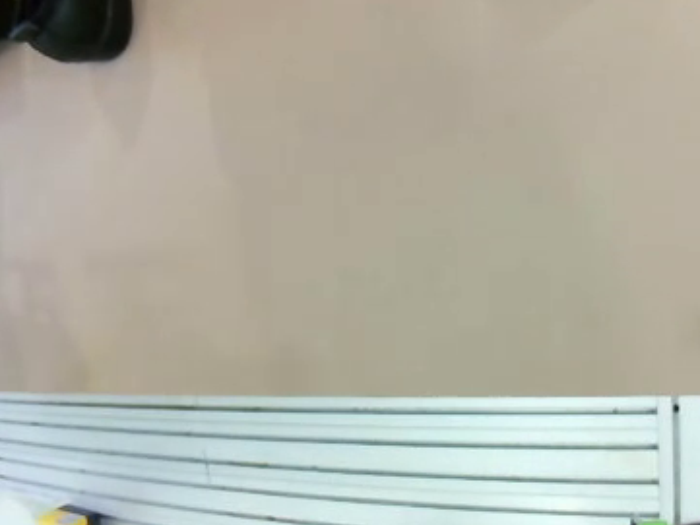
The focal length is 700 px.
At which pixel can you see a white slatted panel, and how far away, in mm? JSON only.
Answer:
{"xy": [390, 467], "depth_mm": 628}

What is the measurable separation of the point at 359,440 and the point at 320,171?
282mm

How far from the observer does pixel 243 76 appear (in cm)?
50.2

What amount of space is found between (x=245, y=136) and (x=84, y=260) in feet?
0.685

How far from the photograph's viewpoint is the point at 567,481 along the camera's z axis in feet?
1.791

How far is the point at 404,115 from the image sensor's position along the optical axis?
0.444 metres

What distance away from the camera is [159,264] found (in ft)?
1.829

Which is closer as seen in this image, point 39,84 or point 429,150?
point 429,150

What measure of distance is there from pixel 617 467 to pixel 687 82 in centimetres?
31.9

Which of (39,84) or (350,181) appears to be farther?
(39,84)

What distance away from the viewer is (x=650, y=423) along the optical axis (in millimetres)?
509

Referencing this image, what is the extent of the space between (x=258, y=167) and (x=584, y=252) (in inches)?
9.32

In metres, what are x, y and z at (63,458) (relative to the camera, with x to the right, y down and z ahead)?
(-0.395, 0.254, 0.877)

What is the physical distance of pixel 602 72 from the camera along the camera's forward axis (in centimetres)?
38.1

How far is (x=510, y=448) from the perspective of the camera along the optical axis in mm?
569

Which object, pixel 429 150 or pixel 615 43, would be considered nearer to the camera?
pixel 615 43

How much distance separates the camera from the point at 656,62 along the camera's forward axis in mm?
365

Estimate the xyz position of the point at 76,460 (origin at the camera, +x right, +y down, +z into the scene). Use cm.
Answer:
(-36.8, 25.1, 86.1)
